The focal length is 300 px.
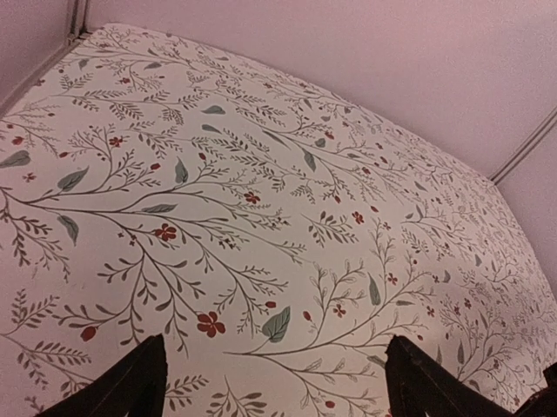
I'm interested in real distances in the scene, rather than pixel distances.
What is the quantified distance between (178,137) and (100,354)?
0.211 meters

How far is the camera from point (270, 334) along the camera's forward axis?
7.74 inches

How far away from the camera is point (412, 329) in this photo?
254mm

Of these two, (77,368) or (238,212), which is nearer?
(77,368)

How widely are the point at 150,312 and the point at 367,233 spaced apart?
0.236 meters

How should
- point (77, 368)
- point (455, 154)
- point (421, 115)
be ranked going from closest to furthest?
point (77, 368), point (421, 115), point (455, 154)

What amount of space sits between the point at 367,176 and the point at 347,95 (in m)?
0.255

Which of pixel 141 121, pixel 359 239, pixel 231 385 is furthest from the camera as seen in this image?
pixel 359 239

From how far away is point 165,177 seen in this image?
243 millimetres

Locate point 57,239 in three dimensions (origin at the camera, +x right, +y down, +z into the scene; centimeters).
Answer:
(-15.1, 2.4, 16.6)

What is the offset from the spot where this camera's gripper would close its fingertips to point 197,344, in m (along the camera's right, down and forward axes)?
(-0.050, 0.037, 0.077)

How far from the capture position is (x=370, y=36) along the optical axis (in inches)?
18.60

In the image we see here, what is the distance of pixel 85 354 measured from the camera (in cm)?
13.3

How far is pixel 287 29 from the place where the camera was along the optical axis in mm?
455

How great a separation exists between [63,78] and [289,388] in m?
0.379

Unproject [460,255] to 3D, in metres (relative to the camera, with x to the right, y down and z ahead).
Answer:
(0.280, 0.078, 0.386)

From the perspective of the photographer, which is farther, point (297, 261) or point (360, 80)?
point (360, 80)

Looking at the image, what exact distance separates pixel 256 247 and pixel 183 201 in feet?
0.232

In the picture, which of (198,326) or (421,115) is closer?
(198,326)

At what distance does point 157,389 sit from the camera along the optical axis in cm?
8.2

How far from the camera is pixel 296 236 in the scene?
0.267m

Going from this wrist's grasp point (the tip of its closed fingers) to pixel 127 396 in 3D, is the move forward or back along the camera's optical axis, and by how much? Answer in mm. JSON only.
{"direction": "back", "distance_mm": 31}

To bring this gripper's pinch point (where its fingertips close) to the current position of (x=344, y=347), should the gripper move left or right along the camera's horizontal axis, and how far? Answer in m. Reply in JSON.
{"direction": "right", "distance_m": 0.054}

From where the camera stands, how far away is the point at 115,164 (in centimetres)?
22.7

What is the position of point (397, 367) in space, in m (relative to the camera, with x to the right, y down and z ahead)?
(0.040, 0.055, 0.083)

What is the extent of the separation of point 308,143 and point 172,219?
219 mm

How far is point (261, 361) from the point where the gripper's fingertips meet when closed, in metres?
0.103
